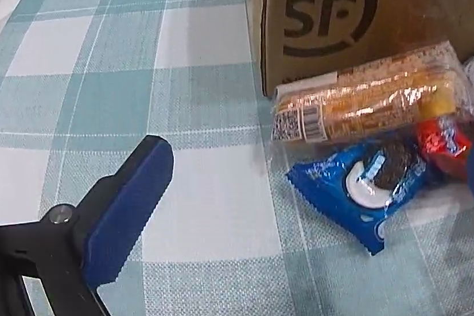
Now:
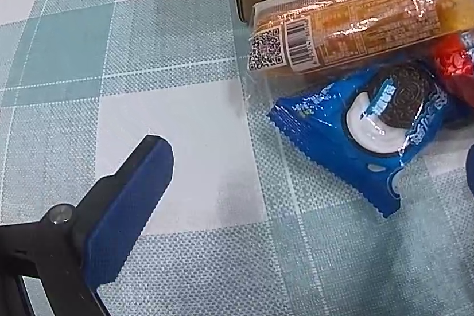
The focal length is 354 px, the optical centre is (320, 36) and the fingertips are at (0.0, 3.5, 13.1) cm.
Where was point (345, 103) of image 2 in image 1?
[345, 169]
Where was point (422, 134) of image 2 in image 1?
[403, 194]
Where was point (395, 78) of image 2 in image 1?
[385, 151]
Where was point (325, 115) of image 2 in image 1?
[330, 178]
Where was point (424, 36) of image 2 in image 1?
[408, 122]
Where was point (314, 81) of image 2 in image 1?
[322, 150]
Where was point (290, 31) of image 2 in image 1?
[305, 113]
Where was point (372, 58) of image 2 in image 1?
[368, 136]
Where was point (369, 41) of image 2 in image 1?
[366, 124]
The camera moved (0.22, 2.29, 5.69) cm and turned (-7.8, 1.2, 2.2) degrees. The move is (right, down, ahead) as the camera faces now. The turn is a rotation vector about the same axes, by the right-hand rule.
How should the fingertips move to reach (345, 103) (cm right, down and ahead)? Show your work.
In image 1: (345, 169)
Lens distortion: too large to triangulate
Depth ≈ 17.5 cm
Right of the camera = (x − centre x) × depth / focal length = (345 − 320) × 17.5 / 354 = 1.2 cm
Down from the camera = (y − centre y) × depth / focal length = (103 − 36) × 17.5 / 354 = 3.3 cm
From the fingertips = (right, down, depth) − fingertips = (1.2, 3.3, 17.5) − (0.0, 3.5, 13.1) = (1.2, -0.2, 4.4) cm
Between the fingers? no
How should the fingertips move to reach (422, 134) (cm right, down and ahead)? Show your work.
In image 1: (403, 194)
Lens distortion: too large to triangulate
Depth ≈ 17.0 cm
Right of the camera ≈ 5.2 cm
Down from the camera ≈ 5.0 cm
From the fingertips = (right, down, depth) − fingertips = (5.2, 5.0, 17.0) − (0.0, 3.5, 13.1) = (5.2, 1.5, 3.9) cm
Between the fingers? no
